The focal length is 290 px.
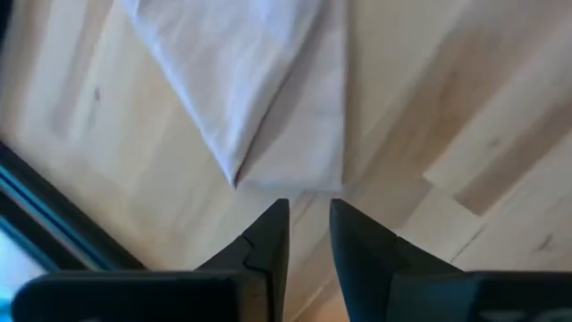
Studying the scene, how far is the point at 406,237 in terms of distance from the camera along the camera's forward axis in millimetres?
202

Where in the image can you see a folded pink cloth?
[269, 89]

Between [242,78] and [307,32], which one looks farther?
[242,78]

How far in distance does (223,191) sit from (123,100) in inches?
4.62

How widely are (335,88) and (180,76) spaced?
0.120 meters

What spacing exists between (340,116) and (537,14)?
118mm

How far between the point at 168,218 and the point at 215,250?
5.2 centimetres

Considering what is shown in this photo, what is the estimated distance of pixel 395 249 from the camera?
0.067 m

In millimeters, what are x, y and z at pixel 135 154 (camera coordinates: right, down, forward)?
(-135, -9, 255)

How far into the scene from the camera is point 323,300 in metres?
0.231

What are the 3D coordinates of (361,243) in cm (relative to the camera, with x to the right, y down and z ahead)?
(1.8, 2.0, 7.2)

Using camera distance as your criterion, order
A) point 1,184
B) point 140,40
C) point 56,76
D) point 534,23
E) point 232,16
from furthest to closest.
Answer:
1. point 1,184
2. point 56,76
3. point 140,40
4. point 232,16
5. point 534,23

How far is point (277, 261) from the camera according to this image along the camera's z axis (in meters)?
0.066

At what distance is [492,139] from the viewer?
17.4 centimetres

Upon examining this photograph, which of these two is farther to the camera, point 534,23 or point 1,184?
point 1,184

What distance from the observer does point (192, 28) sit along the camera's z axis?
202mm

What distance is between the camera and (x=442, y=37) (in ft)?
0.560

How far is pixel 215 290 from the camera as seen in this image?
1.37 inches
